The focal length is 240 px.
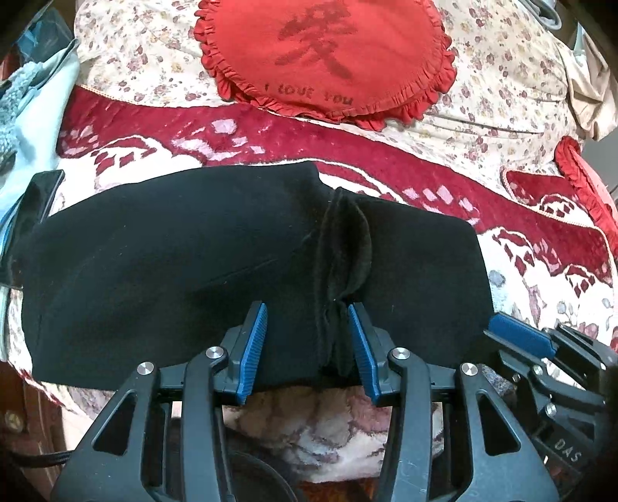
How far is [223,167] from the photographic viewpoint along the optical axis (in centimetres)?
16.3

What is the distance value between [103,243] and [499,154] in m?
0.682

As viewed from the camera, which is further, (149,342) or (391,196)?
(391,196)

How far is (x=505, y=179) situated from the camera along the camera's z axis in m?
0.386

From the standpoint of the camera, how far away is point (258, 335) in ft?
0.316

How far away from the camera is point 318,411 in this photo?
0.130 metres

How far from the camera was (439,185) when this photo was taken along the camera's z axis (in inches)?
9.74

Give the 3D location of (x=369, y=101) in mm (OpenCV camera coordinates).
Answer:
(97, -229, 299)

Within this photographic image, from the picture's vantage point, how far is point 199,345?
106 millimetres

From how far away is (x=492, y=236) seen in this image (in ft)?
0.728

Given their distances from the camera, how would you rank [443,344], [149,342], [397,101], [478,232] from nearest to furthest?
[149,342]
[443,344]
[478,232]
[397,101]

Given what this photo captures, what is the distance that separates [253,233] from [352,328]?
0.079 metres

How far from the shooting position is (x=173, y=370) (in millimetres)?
69

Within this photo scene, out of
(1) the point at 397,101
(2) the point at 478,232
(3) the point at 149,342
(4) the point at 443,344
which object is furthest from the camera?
(1) the point at 397,101

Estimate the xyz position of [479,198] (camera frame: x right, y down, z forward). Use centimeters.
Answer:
(23.9, -7.5, 25.8)

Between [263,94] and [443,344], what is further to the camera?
[263,94]

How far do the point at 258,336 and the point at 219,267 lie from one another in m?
0.049

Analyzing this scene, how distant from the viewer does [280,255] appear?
0.453ft

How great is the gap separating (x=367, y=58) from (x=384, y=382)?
36.1 cm

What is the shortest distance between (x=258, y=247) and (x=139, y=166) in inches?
6.64

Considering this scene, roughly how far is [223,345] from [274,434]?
3.77 inches

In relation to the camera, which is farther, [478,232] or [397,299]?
[478,232]

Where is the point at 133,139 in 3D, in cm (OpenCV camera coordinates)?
(-20.8, -13.8, 20.8)
